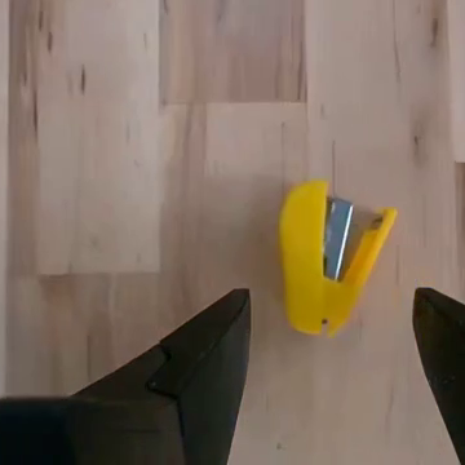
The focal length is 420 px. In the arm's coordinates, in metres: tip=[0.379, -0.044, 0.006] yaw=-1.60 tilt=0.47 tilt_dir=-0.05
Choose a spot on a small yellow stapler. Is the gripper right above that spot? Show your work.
Small yellow stapler: pixel (332, 234)
Where the gripper would land: (336, 303)
Error right in the picture ≈ -0.002 m
Error up in the picture ≈ 0.018 m
Picture right, in the arm's axes = (cos(yaw), sin(yaw)) = (cos(-1.60), sin(-1.60)) = (-0.029, -1.000)
Picture up, in the arm's axes = (-sin(yaw), cos(yaw)) = (1.000, -0.029)
Move = error right * picture right + error up * picture up = -0.002 * (-0.029, -1.000) + 0.018 * (1.000, -0.029) = (0.018, 0.001) m
Goal = tip + move = (0.379, -0.044) + (0.018, 0.001) = (0.397, -0.043) m
Length of the move = sqrt(0.018^2 + 0.001^2) = 0.018 m
Lined up (within 0.02 m)? 0.018 < 0.02, so yes
